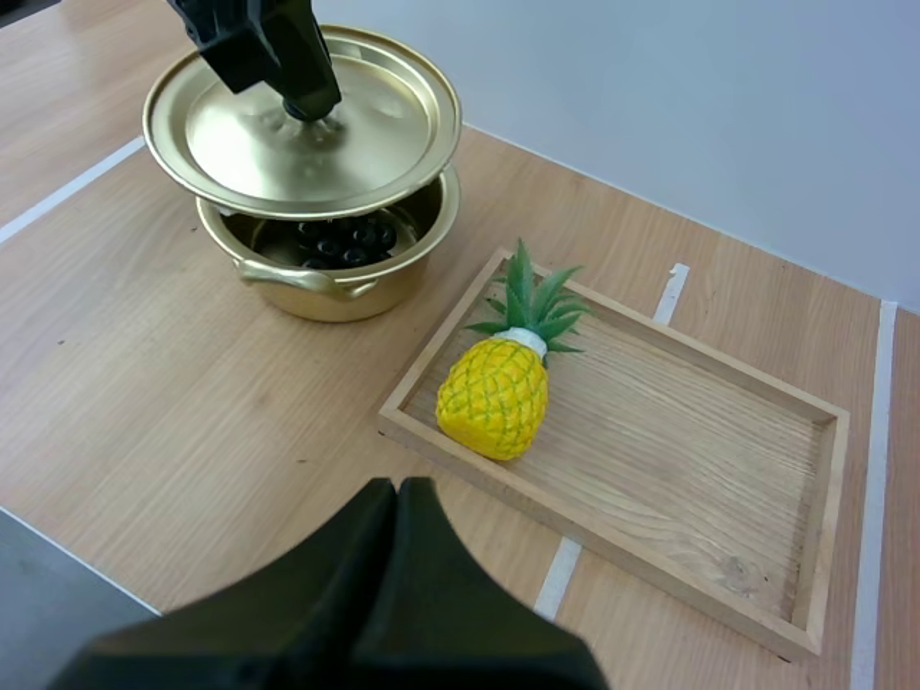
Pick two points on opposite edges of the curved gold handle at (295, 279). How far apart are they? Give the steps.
Physical size ≈ 7.5 cm
Edges: (239, 272), (368, 290)
Apparent size = √((368 − 239)² + (290 − 272)²) = 130 px
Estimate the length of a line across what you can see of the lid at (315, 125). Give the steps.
Physical size ≈ 16.8 cm
Edges: (157, 158), (456, 96)
Apparent size = √((456 − 157)² + (158 − 96)²) = 305 px
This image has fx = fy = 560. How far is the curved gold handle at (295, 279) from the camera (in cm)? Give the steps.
Distance = focal length × physical size / apparent size = 560 × 7.5 / 130 = 32.3 cm
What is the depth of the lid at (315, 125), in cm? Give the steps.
Distance = focal length × physical size / apparent size = 560 × 16.8 / 305 = 30.8 cm
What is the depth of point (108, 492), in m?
0.307
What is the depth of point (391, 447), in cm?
33.9
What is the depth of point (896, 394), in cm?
40.2
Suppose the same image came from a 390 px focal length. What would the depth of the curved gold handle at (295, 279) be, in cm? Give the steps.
Distance = focal length × physical size / apparent size = 390 × 7.5 / 130 = 22.5 cm
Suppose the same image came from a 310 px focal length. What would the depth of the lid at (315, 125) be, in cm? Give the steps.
Distance = focal length × physical size / apparent size = 310 × 16.8 / 305 = 17.1 cm
